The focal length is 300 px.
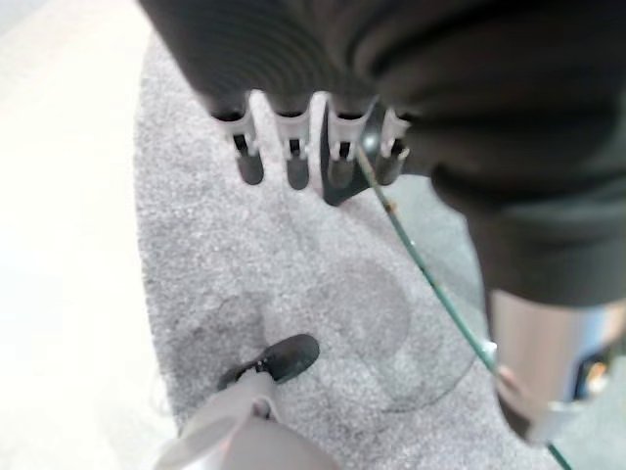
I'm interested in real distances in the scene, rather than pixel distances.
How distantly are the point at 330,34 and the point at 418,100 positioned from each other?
0.074 ft

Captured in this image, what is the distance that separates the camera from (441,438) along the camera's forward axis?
628 mm

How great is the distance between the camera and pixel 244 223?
670mm

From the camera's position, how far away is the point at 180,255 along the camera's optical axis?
62.8 cm

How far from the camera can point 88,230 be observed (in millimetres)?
607

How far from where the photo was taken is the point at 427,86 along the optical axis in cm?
5.2

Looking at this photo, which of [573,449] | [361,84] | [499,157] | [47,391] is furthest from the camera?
[573,449]

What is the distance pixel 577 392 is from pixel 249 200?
0.683m

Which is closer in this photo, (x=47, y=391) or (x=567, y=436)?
(x=47, y=391)

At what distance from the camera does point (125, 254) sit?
60.9 cm

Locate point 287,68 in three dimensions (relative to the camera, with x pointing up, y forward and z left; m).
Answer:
(0.045, 0.076, 0.008)

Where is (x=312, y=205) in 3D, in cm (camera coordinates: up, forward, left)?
(10.9, 71.2, 1.8)

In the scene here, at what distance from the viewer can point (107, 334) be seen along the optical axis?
0.568m

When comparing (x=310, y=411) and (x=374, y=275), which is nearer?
(x=310, y=411)

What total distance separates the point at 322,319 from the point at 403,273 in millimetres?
223

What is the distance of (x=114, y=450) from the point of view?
52.7 centimetres

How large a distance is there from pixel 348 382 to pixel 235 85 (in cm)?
62.6

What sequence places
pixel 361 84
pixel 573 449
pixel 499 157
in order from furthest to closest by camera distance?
pixel 573 449 → pixel 361 84 → pixel 499 157

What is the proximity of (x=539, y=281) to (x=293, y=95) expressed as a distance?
0.078m

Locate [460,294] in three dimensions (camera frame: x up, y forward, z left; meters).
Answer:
(-0.104, 0.733, -0.338)

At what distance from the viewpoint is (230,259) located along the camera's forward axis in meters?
0.645

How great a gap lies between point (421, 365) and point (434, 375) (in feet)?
0.122

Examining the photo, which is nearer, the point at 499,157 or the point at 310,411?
the point at 499,157
